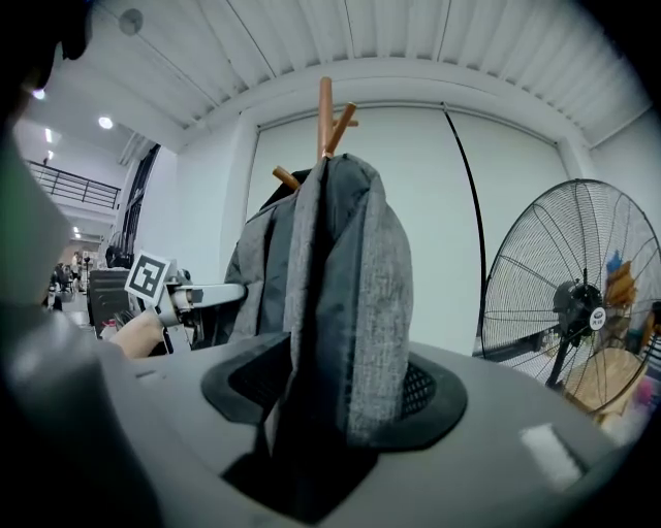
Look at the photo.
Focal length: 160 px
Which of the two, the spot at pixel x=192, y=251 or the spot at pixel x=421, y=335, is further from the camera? The spot at pixel x=192, y=251
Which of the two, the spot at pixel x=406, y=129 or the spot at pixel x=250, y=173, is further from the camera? The spot at pixel x=250, y=173
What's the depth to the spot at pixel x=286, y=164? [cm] About 108.8cm
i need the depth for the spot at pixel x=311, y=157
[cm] About 104.7cm
